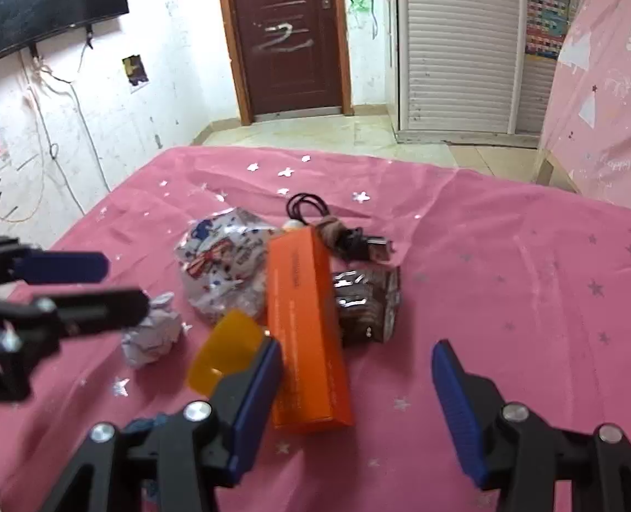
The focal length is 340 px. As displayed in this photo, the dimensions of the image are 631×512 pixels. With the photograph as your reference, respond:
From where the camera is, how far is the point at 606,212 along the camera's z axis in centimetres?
20.1

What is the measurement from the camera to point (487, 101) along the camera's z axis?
1749 millimetres

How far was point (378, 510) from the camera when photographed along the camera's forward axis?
9.9cm

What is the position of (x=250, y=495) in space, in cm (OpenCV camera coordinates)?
(-2.9, 9.4, 10.9)

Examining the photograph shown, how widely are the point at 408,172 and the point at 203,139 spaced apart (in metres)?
2.621

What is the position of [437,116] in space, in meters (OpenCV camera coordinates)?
(0.738, -0.876, 1.887)

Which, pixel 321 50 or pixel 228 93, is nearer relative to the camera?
pixel 321 50

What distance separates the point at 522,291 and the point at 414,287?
6.4 centimetres

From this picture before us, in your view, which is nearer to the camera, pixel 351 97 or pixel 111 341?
pixel 111 341

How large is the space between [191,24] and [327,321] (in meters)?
2.838

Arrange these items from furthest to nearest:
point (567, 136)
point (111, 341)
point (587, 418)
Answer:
point (567, 136) → point (111, 341) → point (587, 418)

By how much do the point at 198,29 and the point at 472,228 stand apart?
2776 millimetres

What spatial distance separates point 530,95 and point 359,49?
4.127 ft

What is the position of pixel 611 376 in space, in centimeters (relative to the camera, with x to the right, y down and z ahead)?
(14.6, 6.1, 11.3)

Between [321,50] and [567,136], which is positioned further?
[321,50]

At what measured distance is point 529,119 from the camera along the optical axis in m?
1.778

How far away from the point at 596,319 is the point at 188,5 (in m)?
2.908

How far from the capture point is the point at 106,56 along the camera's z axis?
129.7 centimetres

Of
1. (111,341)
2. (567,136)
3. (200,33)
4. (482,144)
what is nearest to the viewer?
(111,341)

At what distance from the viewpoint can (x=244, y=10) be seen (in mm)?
2048

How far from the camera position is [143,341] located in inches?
5.91

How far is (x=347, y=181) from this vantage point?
10.62 inches

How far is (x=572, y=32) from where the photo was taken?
92.2 cm
